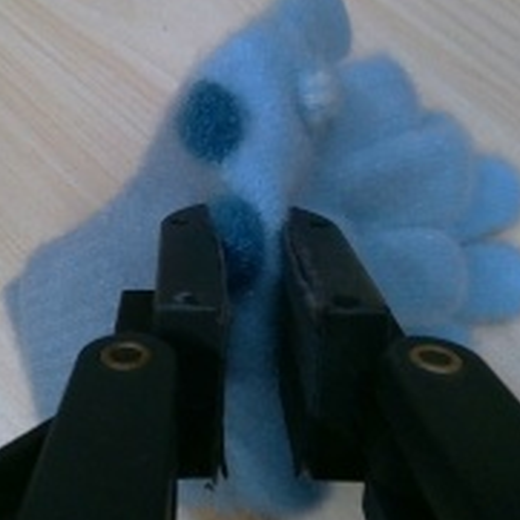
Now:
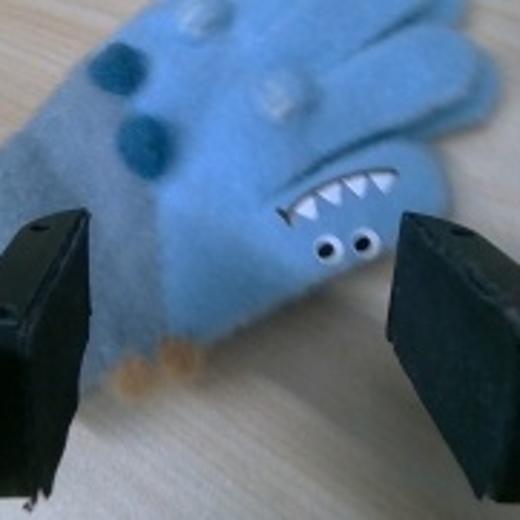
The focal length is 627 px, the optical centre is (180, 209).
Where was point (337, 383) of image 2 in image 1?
[342, 508]
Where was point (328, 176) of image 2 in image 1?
hidden
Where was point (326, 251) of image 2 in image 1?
hidden
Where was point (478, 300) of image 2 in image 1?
on the gripper
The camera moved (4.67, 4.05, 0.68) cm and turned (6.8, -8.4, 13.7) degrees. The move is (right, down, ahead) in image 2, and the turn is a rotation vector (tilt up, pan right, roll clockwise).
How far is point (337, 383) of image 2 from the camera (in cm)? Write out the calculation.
Match in image 1: (342, 508)
Lens distortion: small
Without the rotation = (342, 508) rotated by (-6.8, 8.4, -13.7) degrees = (545, 561)
Parallax in x = 545 − 337 = 208 px
Pixels from centre = 545 − 180 = 365 px
Depth = (focal length × move right − pixels from centre × move ahead) ÷ parallax = (627 × 4.67 − 365 × 0.68) ÷ 208 = (2928.09 − 248.2) ÷ 208 = 2679.89 ÷ 208 = 12.9 cm
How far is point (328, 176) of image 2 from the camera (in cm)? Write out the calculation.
Match in image 1: hidden, so can't triangulate
Depth by eye ≈ 13.2 cm
